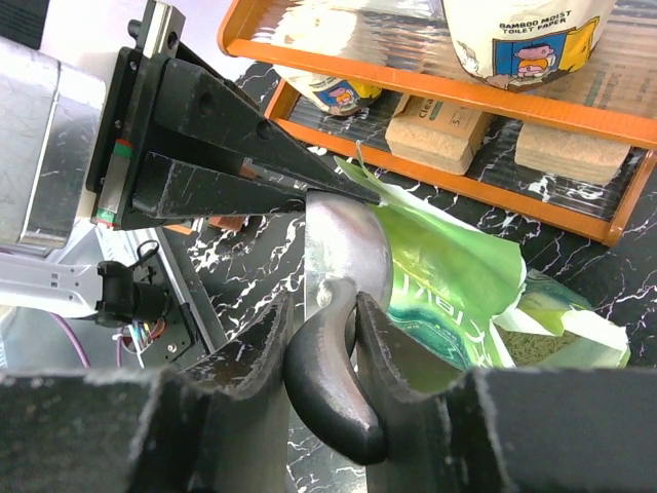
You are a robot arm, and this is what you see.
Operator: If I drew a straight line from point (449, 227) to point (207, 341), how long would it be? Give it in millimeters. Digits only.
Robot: 505
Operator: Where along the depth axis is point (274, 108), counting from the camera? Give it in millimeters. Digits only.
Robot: 616
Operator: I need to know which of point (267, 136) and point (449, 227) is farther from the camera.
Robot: point (449, 227)
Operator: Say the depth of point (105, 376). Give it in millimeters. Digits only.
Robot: 34
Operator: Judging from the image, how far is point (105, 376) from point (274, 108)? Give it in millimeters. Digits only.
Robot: 630
